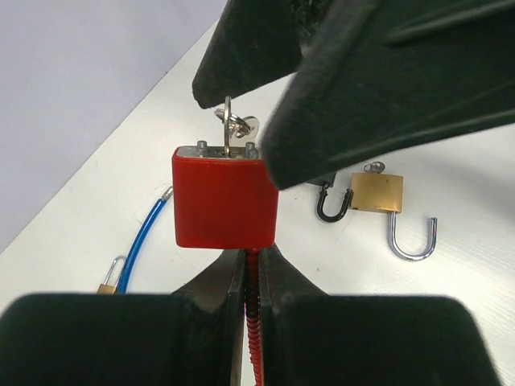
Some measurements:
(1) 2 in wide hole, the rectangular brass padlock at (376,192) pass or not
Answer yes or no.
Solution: No
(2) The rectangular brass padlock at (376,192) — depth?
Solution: About 16.4 in
